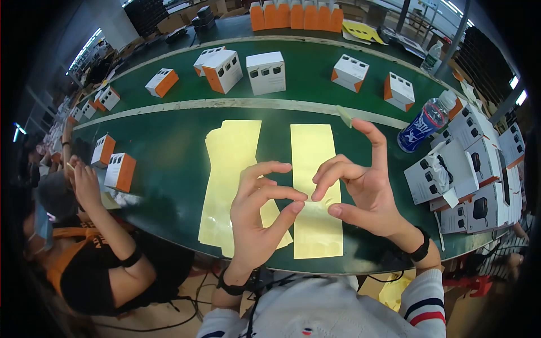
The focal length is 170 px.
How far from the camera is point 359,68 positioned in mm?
429

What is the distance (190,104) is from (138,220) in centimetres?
39.6

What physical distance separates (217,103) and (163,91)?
0.935ft

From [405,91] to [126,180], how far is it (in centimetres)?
93.1

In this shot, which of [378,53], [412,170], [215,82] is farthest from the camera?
[378,53]

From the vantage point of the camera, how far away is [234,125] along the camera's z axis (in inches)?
17.32

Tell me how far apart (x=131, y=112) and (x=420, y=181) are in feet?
3.418

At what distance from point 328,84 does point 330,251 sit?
0.511 metres

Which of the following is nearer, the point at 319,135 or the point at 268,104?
the point at 319,135

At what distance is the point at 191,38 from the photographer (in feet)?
2.159

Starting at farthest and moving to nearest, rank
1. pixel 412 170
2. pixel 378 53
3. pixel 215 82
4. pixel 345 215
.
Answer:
pixel 378 53 → pixel 215 82 → pixel 412 170 → pixel 345 215

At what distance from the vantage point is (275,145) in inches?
16.38

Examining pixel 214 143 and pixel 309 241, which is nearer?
pixel 309 241

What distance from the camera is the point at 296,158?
0.400 meters

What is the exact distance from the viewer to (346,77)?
1.432 ft

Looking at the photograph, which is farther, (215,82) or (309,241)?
(215,82)

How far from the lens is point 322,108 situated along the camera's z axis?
0.443m

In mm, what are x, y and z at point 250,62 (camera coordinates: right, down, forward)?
(-68, -293, 382)

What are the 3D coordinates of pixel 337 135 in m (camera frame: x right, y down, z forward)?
(0.154, -0.098, 0.412)

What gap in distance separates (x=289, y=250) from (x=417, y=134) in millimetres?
417

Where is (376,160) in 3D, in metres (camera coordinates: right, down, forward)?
(0.111, -0.016, 0.170)

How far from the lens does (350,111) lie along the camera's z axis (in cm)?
43.0

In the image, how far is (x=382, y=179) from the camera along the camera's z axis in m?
0.162
